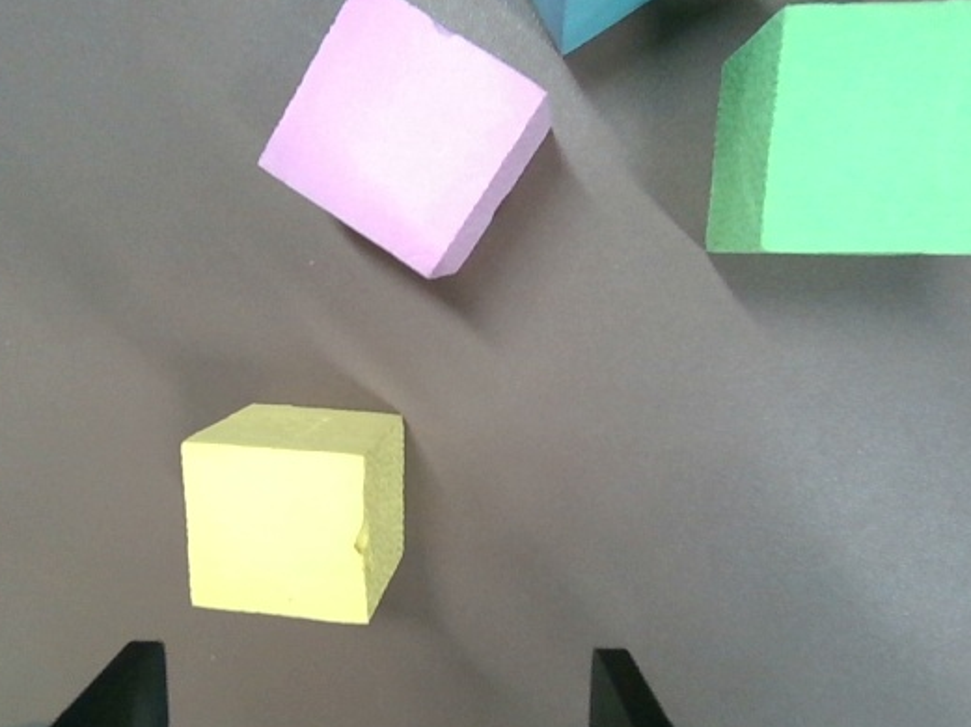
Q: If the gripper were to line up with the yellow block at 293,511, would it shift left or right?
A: left
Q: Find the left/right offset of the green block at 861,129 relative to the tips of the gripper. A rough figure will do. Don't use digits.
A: twelve centimetres to the right
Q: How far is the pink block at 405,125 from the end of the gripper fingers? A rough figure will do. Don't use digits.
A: fifteen centimetres
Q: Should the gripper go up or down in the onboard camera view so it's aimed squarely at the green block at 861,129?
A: up
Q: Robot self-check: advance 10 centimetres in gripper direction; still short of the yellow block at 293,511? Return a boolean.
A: false
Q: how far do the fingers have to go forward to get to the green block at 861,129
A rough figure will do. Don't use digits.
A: three centimetres
